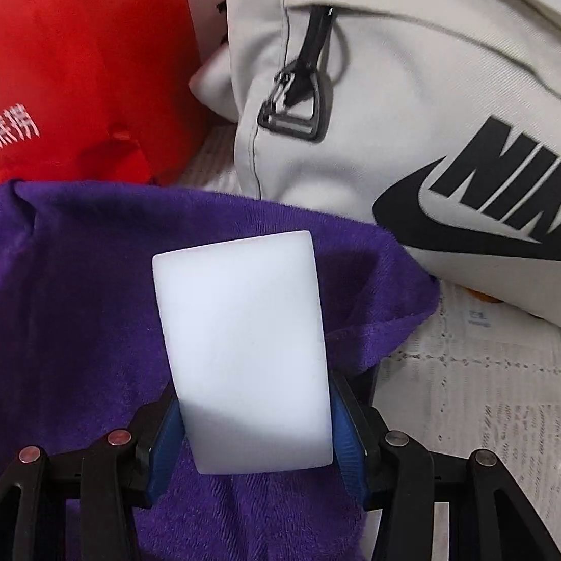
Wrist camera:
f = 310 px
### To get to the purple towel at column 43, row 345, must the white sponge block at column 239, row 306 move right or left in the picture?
left

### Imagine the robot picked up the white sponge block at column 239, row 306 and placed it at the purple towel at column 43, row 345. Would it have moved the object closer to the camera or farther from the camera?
farther

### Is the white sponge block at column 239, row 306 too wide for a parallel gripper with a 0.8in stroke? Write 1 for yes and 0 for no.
1

